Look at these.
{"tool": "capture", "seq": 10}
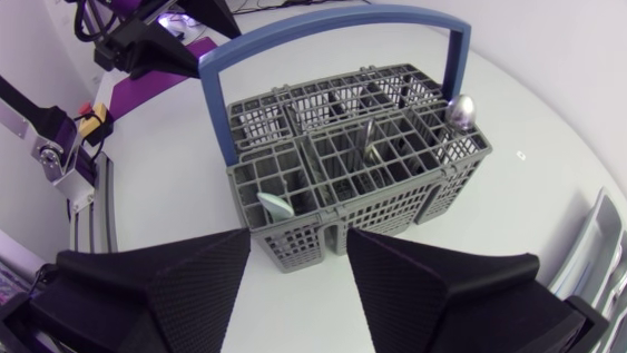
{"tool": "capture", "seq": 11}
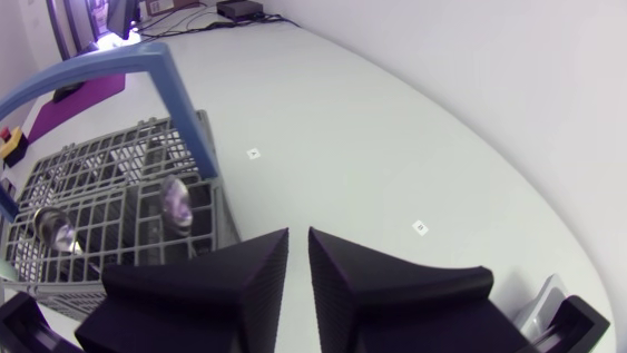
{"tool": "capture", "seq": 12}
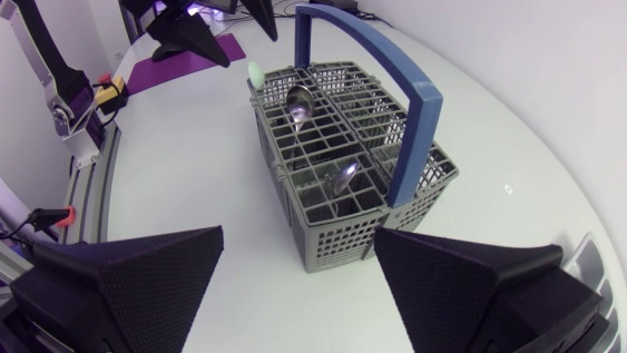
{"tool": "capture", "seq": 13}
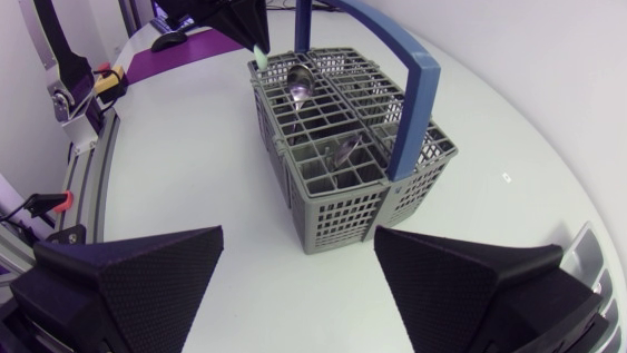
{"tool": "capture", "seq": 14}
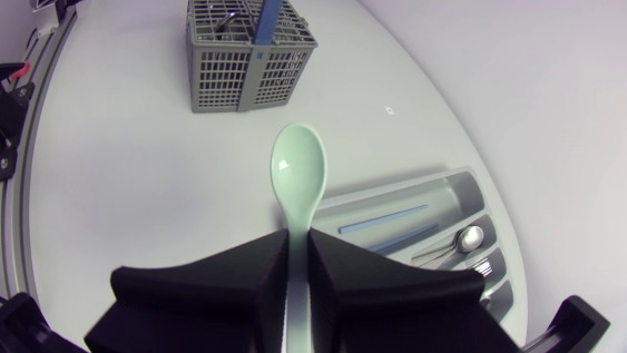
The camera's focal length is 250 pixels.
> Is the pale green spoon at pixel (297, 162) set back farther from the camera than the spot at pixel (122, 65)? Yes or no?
no
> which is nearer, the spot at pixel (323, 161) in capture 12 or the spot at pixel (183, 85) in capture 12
the spot at pixel (323, 161) in capture 12
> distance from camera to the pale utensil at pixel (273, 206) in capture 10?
about 15.9 centimeters
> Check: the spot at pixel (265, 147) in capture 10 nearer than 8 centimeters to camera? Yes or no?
no
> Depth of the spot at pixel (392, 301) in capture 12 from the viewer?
about 24.2 centimeters
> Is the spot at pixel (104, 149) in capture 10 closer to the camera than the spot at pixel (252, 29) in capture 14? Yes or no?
no
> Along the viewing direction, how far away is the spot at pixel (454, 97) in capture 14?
about 59.5 centimeters
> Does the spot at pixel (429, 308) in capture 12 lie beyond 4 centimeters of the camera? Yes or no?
yes
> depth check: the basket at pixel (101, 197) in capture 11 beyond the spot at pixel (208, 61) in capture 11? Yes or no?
no
